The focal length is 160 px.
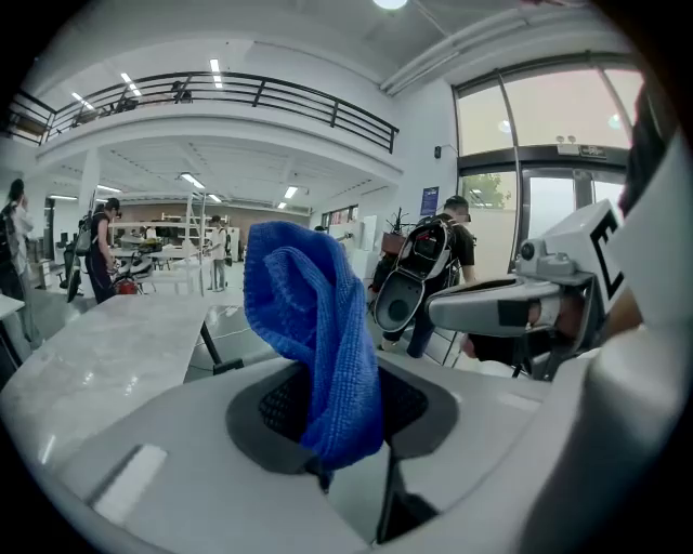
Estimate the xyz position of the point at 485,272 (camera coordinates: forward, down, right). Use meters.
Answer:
(1.803, -0.055, 1.908)

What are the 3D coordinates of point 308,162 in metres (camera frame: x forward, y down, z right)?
(2.827, -2.261, -0.720)

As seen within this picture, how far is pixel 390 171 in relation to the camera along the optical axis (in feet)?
8.645

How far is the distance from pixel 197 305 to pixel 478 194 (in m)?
3.208

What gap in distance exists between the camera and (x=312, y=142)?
1.947 meters

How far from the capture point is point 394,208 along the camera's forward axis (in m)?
2.928

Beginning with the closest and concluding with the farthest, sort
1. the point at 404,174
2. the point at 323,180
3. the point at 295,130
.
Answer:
the point at 295,130 → the point at 404,174 → the point at 323,180

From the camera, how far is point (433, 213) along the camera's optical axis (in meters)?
2.191

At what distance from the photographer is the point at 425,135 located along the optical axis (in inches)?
84.97

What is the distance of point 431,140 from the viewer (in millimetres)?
2070

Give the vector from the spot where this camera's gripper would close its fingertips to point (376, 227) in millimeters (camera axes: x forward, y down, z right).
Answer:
(2777, -943, 576)

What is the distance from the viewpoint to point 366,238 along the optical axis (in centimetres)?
315.4

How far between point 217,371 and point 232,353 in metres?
1.130

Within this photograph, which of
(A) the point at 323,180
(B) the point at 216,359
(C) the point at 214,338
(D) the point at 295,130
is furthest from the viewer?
(A) the point at 323,180

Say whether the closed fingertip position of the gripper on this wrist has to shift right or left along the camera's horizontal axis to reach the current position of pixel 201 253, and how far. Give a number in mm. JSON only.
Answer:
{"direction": "left", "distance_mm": 2369}

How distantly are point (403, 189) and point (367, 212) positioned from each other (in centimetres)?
114.1

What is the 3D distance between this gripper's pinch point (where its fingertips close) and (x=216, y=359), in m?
1.060

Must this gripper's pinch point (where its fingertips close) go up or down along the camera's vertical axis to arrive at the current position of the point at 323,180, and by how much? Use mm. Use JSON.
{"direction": "up", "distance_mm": 2441}

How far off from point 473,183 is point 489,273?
53.45 inches

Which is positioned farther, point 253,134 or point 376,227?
point 376,227

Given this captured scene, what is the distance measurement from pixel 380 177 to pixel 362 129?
1014 millimetres

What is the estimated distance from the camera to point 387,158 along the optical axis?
96.38 inches

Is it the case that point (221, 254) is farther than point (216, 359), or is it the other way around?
point (221, 254)

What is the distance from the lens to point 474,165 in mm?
1723

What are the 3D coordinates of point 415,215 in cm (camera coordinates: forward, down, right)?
(250.1, -100.7, 117.9)

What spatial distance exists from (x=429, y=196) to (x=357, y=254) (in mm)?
1635

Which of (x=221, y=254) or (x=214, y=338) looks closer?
(x=214, y=338)
